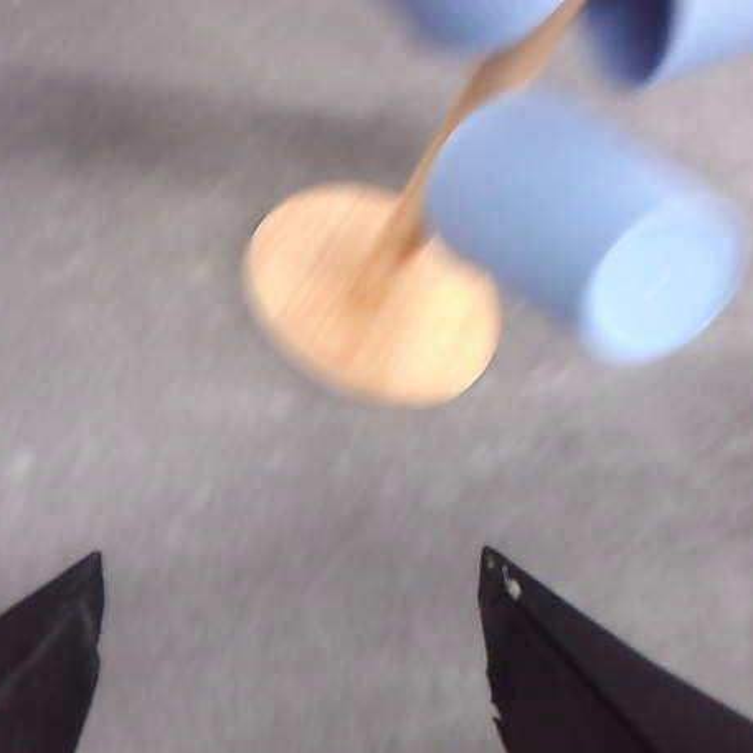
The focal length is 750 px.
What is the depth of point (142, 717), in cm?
27.8
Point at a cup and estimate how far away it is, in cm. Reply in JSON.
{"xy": [588, 223], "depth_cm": 25.1}
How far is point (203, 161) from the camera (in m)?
0.453
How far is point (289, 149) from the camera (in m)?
0.486
